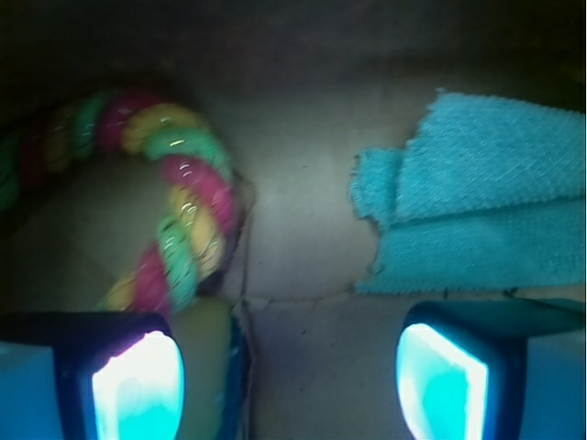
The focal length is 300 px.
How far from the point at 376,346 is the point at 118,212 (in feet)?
0.33

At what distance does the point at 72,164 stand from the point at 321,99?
8.8 cm

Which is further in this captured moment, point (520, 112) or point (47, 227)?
point (47, 227)

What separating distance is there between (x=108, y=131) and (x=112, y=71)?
0.02 metres

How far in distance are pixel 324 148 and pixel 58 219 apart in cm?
10.0

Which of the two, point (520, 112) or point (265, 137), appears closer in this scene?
point (520, 112)

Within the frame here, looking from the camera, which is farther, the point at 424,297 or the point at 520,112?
the point at 424,297

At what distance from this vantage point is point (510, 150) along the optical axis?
0.08 m

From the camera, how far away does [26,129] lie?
0.294ft

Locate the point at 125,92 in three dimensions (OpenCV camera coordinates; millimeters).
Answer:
(-48, -41, 92)

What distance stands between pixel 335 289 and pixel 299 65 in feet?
0.26

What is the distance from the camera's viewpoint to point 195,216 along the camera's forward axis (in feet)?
0.27

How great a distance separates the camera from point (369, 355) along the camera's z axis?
10.2 cm

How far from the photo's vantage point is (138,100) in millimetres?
90

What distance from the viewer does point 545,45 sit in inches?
3.71

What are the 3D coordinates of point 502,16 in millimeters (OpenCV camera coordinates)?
(74, -69, 89)

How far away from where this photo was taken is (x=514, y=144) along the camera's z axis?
7.7 cm

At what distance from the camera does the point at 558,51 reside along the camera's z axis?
95 millimetres

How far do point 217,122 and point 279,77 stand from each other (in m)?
0.03

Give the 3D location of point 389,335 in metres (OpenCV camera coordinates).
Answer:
(0.038, 0.038, 0.102)

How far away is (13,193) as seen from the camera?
0.09 metres
